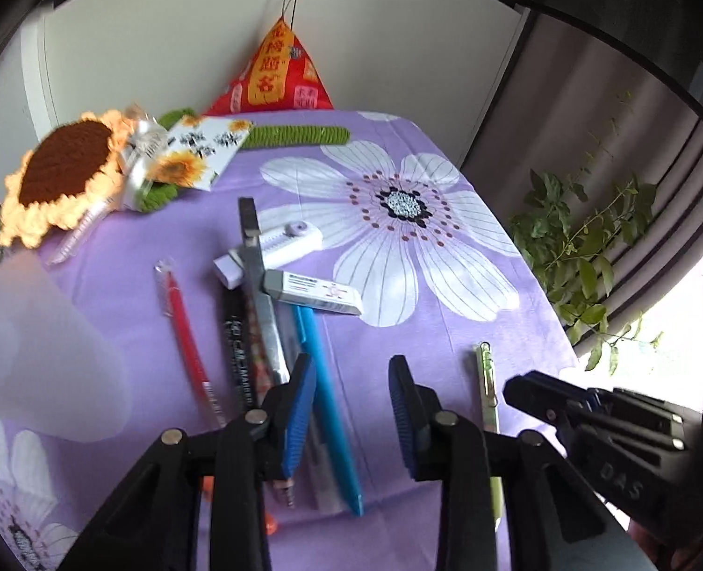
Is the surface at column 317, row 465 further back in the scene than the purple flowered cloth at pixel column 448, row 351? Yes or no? No.
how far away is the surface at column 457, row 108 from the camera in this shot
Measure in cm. About 60.8 centimetres.
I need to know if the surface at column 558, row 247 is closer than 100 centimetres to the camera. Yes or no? Yes.
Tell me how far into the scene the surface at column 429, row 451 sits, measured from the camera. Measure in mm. About 67 millimetres.
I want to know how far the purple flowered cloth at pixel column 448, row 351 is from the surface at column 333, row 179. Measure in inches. About 7.3 inches.
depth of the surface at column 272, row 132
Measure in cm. About 26.0 centimetres.
